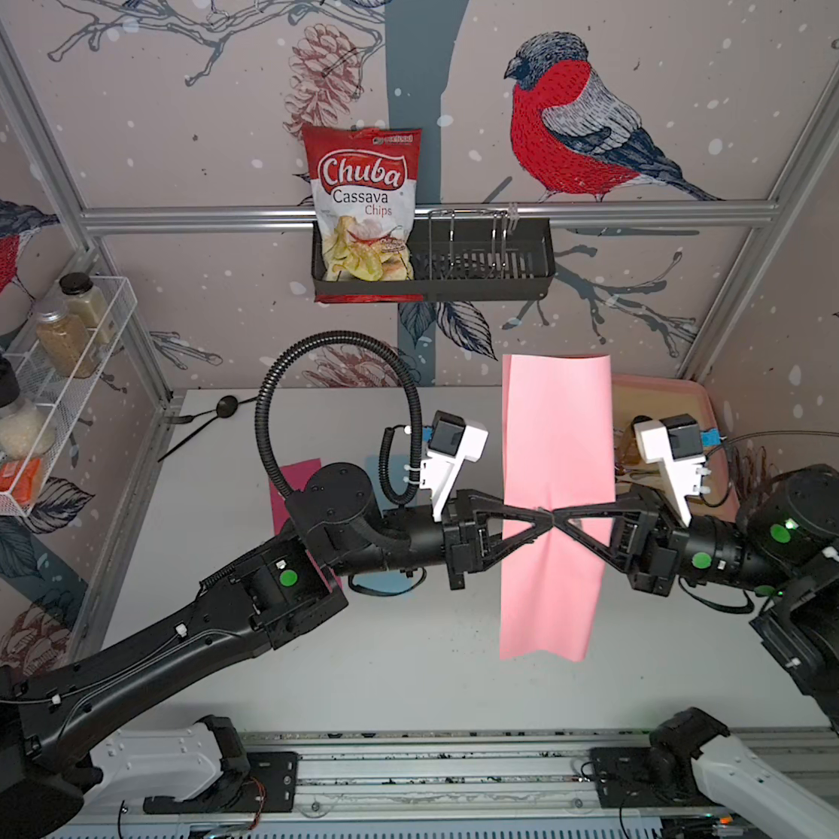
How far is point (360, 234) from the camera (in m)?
0.857
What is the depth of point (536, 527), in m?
0.507
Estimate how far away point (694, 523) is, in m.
0.484
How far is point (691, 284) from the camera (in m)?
1.114
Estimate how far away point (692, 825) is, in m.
0.718
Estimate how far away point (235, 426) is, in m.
1.180
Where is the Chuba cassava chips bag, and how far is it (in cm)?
(363, 183), 83.2 cm
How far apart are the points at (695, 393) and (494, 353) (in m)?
0.453
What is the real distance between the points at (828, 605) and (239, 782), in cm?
63.5
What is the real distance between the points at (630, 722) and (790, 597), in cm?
47.0
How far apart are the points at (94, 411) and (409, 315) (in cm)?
64.2
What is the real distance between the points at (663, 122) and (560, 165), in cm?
16.2
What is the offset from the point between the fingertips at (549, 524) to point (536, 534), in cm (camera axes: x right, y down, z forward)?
-1.2, 1.0, 0.2
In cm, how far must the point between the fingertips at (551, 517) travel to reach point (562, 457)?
6.4
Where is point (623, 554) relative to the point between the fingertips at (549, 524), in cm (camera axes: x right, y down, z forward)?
6.1, 2.5, -1.7
